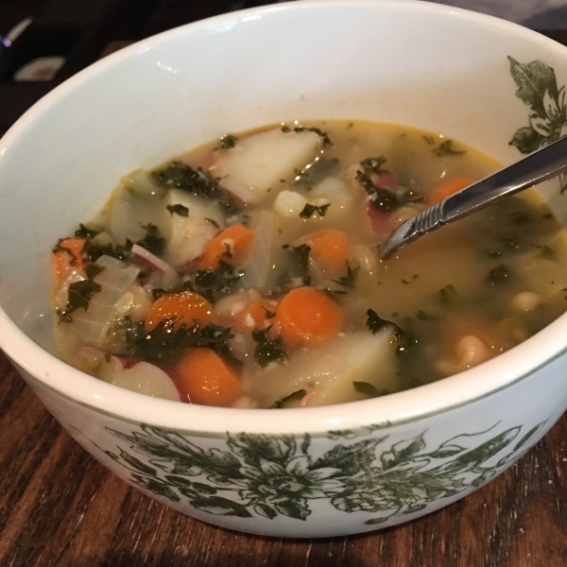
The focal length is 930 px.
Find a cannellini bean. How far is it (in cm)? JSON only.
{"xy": [472, 352], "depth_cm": 25.6}
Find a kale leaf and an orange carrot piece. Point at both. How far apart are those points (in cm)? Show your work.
Kale leaf: pixel (178, 340), depth ≈ 27.3 cm
Orange carrot piece: pixel (180, 309), depth ≈ 28.1 cm
Difference across the image ≈ 0.9 cm
Depth difference = 28.1 − 27.3 = 0.8 cm
Straight-line distance = √(difference across the image² + depth difference²) = √(0.9² + 0.8²) = 1.2 cm
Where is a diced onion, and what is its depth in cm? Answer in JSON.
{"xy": [103, 301], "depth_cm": 28.5}
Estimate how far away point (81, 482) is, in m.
0.260
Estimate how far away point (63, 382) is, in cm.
20.5
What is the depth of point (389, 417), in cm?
19.2
